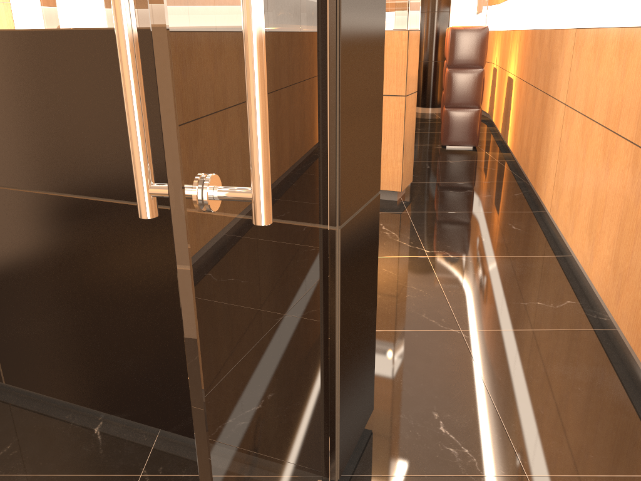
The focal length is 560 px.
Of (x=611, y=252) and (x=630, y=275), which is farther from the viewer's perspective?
(x=611, y=252)

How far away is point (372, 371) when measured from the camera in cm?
207

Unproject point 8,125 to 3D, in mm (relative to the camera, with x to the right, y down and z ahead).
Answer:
(-1040, -383, 1850)

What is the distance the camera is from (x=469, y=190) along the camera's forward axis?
17.5ft

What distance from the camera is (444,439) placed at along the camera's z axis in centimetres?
208

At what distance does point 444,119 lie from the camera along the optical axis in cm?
717

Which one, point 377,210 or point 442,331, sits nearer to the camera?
point 377,210

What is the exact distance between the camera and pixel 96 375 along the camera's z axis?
2.10 metres

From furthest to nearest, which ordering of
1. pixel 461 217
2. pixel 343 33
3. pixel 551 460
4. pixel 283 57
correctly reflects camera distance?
pixel 461 217
pixel 551 460
pixel 343 33
pixel 283 57

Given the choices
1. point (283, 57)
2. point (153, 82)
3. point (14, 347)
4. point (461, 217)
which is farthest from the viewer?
point (461, 217)

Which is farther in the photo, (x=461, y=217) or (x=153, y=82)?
(x=461, y=217)

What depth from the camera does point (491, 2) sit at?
9.46m

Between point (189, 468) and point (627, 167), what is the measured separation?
237cm

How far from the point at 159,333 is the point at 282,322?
0.98 metres

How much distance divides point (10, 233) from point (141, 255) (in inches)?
22.9

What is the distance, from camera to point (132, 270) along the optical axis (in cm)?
186

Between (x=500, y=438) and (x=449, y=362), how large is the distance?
1.71ft

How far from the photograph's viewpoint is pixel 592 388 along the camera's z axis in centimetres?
237

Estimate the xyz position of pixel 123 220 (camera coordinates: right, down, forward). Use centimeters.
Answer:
(-64, -7, 180)

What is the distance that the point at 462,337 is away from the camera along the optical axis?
278 centimetres

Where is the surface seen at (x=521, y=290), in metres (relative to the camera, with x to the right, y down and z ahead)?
(1.19, 0.30, 3.27)

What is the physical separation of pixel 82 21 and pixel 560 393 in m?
2.25

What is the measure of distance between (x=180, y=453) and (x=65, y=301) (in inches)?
27.4
